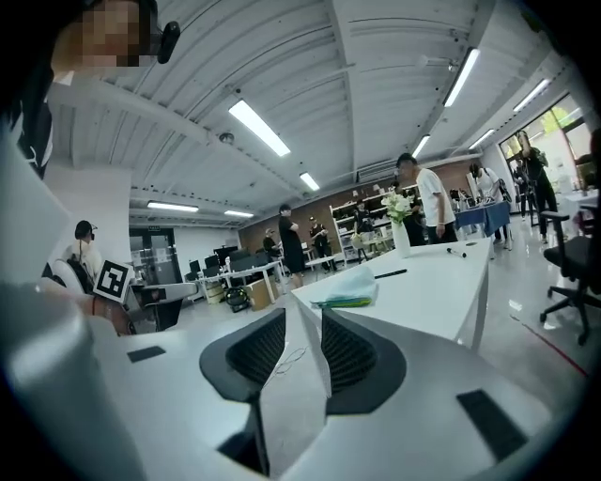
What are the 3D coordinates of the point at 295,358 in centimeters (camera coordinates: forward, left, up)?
(107.7, 5.3, -107.1)

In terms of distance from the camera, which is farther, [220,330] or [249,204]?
[249,204]

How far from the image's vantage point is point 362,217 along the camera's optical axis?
12.059 ft

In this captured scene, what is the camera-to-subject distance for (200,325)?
2106 millimetres

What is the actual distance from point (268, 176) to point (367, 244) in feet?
8.89

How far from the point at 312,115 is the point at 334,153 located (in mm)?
1411

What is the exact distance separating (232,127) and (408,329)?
2.65m

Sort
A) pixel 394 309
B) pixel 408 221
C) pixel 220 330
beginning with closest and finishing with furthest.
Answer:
pixel 394 309 → pixel 220 330 → pixel 408 221

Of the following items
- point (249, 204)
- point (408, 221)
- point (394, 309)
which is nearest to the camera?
point (394, 309)

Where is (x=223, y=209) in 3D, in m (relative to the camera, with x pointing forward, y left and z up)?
(4.172, 2.468, 1.013)

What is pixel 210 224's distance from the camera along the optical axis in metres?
4.97

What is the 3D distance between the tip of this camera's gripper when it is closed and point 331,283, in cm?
55.7

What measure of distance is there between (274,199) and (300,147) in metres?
2.66

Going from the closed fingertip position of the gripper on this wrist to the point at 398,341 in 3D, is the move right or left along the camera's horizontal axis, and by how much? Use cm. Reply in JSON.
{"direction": "right", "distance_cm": 19.0}

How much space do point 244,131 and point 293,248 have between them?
2.14 meters

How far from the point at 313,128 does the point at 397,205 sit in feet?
7.99

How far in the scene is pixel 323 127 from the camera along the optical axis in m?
2.15

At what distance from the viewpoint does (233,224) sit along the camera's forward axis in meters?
5.57

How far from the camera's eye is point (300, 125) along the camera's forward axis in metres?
2.02

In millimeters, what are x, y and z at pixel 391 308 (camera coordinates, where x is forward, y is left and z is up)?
(284, -212, -160)

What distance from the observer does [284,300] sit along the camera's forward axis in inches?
106.18

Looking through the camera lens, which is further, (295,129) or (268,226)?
(268,226)

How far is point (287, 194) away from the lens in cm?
495.8

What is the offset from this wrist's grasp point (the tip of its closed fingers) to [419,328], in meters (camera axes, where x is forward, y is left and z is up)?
(0.078, -0.216, -0.102)

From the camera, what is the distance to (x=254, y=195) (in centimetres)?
425.5

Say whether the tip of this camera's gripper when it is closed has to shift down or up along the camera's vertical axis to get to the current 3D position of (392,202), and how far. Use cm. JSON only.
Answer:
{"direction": "up", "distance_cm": 23.4}

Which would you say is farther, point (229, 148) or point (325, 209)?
point (325, 209)
